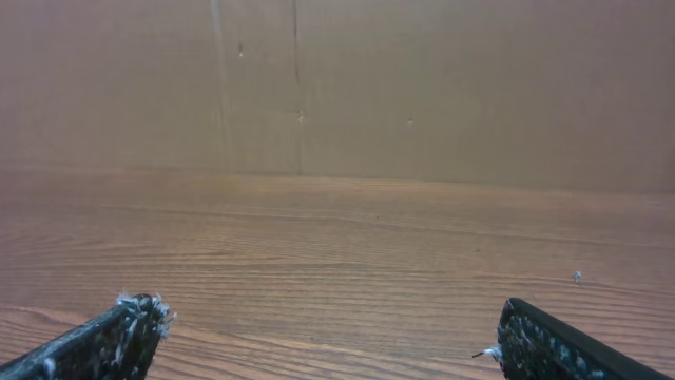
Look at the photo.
estimated 3D distance, the point at (566, 269) to the point at (604, 361) = 41.1 centimetres
sensor-to-point at (340, 204) distance = 55.8 centimetres
farther from viewpoint the point at (603, 50) vs the point at (566, 269) = The point at (603, 50)
measured depth of the point at (17, 84) = 67.8 centimetres
